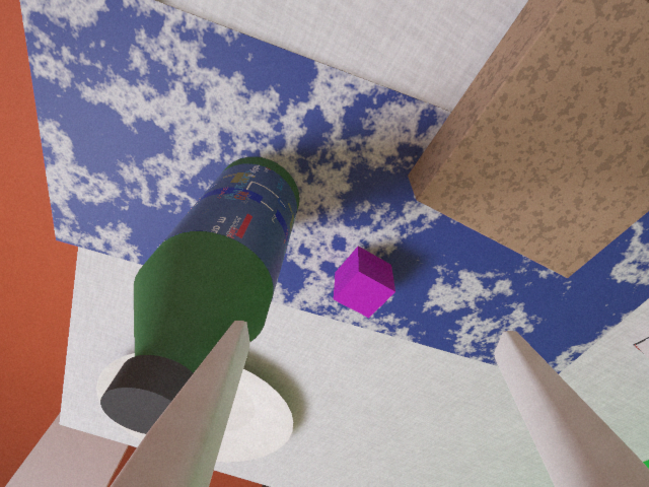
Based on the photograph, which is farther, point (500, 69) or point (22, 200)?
point (22, 200)

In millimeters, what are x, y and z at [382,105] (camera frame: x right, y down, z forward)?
(38, -90, 222)

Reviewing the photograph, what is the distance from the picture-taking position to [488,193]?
206mm

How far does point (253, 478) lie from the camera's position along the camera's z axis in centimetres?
54.7

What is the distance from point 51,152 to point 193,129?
0.12 meters

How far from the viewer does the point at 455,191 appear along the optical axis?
206 millimetres

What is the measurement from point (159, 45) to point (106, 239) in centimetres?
17.3

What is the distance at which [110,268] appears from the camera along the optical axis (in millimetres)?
320

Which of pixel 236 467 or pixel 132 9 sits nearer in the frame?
pixel 132 9

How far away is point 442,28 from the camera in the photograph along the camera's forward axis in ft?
0.65

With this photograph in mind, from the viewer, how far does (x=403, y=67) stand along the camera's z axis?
0.21 metres

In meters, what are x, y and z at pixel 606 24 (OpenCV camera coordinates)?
(0.130, -0.101, 0.157)

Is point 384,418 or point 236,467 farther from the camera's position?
point 236,467

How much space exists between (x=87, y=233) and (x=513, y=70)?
0.34m

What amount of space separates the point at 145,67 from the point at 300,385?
345 mm

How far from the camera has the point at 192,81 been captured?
22.2 cm

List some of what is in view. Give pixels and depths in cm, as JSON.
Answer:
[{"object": "box", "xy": [550, 134], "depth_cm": 18.5}, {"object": "cube", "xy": [363, 282], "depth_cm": 26.0}, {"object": "bottle", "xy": [204, 285], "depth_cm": 14.1}]

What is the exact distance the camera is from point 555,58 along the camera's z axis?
0.542ft
